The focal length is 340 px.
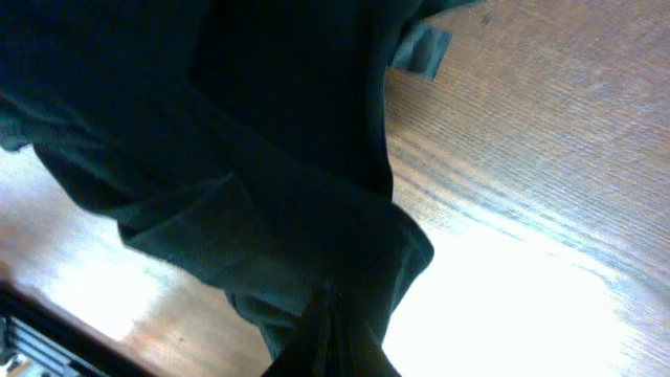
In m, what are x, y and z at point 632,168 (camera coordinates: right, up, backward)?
(0.152, 0.010, -0.170)

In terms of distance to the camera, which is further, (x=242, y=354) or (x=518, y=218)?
(x=242, y=354)

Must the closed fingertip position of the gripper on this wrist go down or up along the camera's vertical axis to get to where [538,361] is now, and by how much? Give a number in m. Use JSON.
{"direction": "down", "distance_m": 0.080}

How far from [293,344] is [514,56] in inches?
6.78

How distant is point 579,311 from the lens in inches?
7.95

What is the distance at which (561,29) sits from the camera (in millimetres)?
160

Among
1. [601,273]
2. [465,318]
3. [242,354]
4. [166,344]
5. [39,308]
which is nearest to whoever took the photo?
[601,273]

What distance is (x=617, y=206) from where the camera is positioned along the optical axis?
177 mm

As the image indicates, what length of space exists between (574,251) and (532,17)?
129 millimetres

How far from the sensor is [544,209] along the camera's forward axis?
0.189 m

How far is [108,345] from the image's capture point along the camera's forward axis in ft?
1.185

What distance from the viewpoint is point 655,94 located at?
157 millimetres

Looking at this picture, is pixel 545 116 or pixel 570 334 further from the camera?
pixel 570 334

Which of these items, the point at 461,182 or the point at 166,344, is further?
the point at 166,344

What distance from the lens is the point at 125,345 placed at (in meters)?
0.352

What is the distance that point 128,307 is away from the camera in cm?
33.0

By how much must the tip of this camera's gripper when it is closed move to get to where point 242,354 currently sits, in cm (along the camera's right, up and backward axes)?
(-8.0, -11.5, -20.9)

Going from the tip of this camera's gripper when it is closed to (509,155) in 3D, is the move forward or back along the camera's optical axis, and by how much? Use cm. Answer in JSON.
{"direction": "forward", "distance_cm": 9.0}

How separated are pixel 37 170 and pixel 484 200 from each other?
368 mm

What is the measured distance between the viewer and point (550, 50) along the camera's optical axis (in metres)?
0.164

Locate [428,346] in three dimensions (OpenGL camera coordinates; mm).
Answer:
(69, -113, -242)

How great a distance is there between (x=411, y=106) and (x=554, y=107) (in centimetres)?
7.1

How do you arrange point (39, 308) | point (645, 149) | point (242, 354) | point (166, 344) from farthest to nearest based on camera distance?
1. point (39, 308)
2. point (166, 344)
3. point (242, 354)
4. point (645, 149)

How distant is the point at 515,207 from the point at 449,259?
0.050 meters

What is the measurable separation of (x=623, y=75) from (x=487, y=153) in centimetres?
6.8

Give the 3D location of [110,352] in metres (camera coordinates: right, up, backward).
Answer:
(-0.240, -0.178, -0.364)

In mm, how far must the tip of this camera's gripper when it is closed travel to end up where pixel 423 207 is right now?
129
